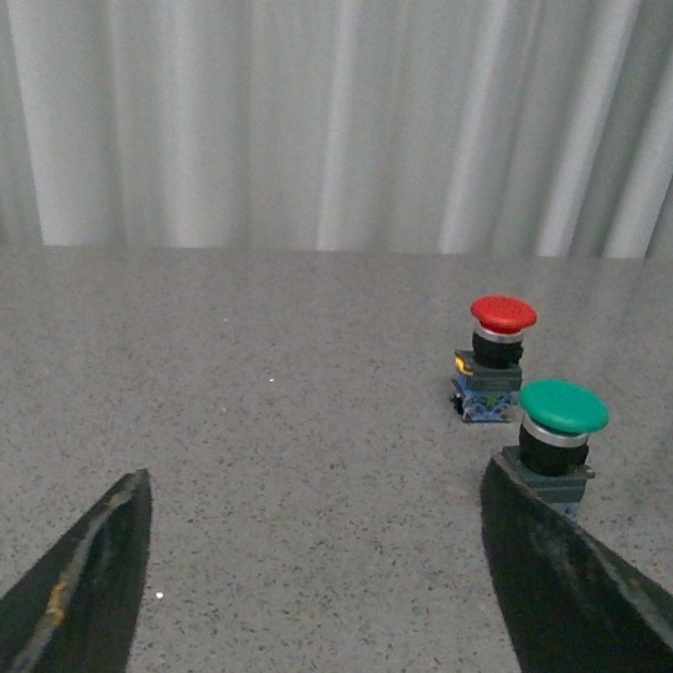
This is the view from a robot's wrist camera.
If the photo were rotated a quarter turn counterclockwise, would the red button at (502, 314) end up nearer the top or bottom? Top.
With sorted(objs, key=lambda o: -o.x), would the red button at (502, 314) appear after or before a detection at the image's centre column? Before.
